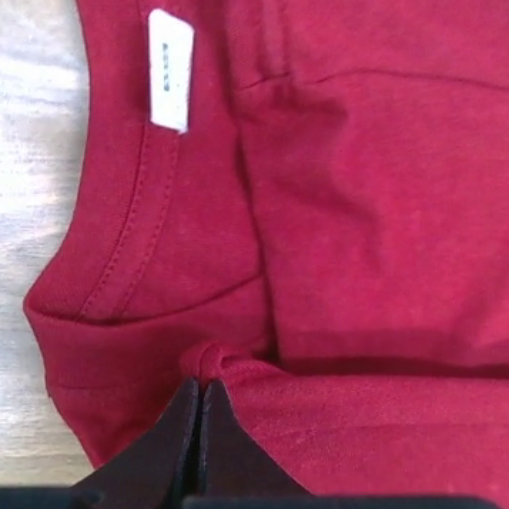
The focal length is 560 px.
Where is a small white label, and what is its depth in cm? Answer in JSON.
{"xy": [170, 33], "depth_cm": 14.9}
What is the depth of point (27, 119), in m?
0.15
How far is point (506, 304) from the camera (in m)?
0.20
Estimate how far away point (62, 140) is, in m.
0.16
